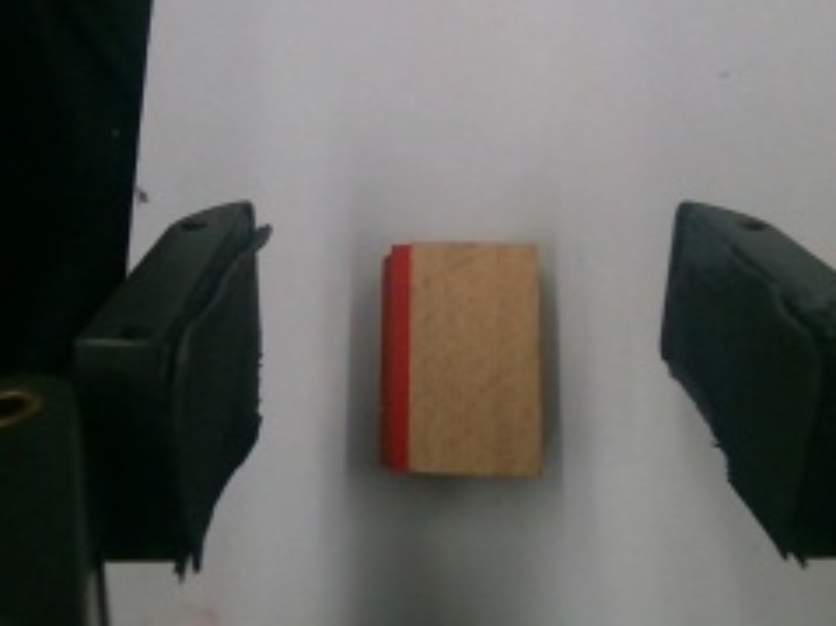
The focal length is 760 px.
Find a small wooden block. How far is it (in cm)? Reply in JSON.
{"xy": [463, 358], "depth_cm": 11.8}
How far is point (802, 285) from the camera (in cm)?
7.6
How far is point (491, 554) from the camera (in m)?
0.126
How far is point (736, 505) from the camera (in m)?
0.124
